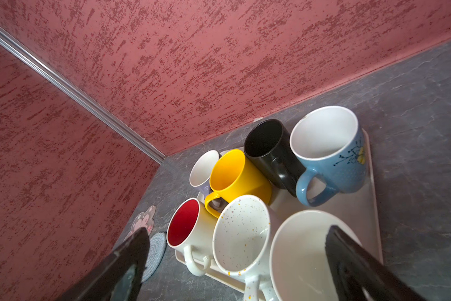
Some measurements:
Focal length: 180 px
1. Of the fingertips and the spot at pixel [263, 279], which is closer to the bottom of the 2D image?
the spot at pixel [263, 279]
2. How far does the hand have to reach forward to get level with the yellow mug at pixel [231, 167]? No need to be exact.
23 centimeters
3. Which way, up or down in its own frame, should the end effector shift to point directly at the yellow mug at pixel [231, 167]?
down
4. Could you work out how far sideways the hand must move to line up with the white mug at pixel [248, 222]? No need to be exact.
right by 2 centimeters
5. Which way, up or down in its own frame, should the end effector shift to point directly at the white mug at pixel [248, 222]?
down
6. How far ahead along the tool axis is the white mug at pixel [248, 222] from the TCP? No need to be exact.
13 centimeters
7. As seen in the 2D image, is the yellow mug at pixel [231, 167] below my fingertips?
no
